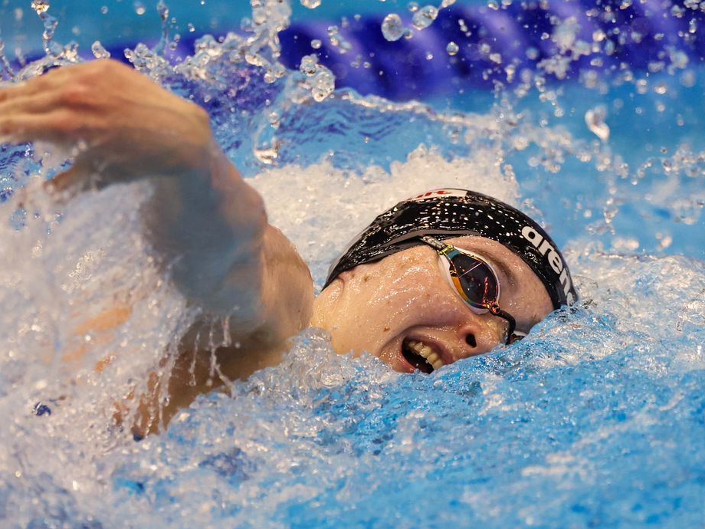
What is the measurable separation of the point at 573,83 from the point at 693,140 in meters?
0.77

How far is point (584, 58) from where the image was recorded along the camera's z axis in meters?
7.82

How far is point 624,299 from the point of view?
14.3 ft

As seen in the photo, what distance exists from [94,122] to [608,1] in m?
5.88

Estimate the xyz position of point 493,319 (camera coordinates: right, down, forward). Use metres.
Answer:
(0.25, 0.10, 3.40)

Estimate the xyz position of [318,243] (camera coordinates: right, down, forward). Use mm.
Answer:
(-89, -55, 4949)

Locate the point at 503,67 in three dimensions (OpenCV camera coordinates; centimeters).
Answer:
(60, -78, 760)

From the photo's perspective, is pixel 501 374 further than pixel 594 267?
No

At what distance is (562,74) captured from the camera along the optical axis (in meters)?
7.68

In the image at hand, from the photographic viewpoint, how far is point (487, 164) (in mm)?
5681

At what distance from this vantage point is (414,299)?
323cm

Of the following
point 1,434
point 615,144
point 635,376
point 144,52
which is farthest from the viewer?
point 615,144

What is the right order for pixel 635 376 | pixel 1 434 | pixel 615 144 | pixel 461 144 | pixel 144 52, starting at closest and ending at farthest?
pixel 1 434, pixel 635 376, pixel 144 52, pixel 461 144, pixel 615 144

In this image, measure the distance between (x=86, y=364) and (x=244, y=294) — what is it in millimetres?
275

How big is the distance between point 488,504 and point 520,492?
0.21ft

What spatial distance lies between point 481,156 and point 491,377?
2.55 meters

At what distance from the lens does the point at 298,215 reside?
17.0ft

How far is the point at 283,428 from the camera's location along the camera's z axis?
287cm

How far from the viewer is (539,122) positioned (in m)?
7.45

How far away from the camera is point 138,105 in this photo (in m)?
1.92

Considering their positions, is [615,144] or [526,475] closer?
[526,475]

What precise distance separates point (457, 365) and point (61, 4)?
4.64m
